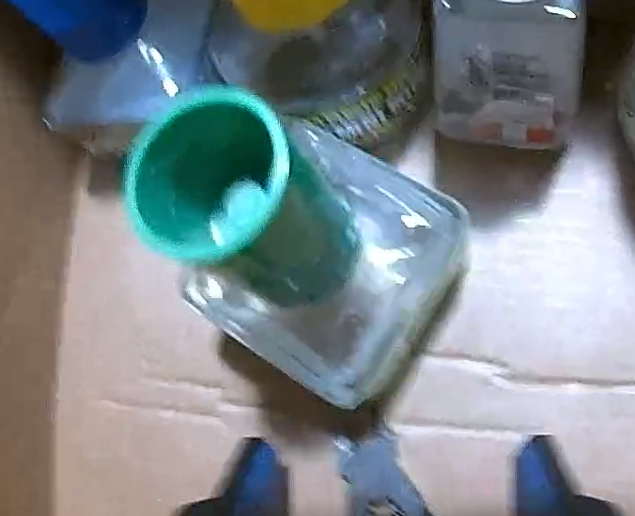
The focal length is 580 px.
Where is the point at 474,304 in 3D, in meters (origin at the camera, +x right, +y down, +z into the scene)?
(0.044, 0.013, 0.159)

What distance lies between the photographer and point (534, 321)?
154mm

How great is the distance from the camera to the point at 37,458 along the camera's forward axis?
178 millimetres

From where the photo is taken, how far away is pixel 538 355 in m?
0.152

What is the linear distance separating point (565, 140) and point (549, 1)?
1.96 inches

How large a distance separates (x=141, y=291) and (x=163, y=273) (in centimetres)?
1.0

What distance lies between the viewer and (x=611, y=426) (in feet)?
0.468

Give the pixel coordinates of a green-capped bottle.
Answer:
[297,238]

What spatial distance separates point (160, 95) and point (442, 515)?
146mm

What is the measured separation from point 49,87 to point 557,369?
191mm

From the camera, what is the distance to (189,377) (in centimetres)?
17.7

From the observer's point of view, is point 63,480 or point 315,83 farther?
point 63,480

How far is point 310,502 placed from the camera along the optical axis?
16.2 centimetres

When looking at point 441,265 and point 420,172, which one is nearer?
point 441,265

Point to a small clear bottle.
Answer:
(508,7)

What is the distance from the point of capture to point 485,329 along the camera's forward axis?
157 millimetres

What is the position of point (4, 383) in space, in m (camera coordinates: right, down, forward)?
(-0.104, 0.038, 0.167)

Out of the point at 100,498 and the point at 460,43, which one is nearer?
the point at 460,43

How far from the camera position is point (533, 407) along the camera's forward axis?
0.491 feet
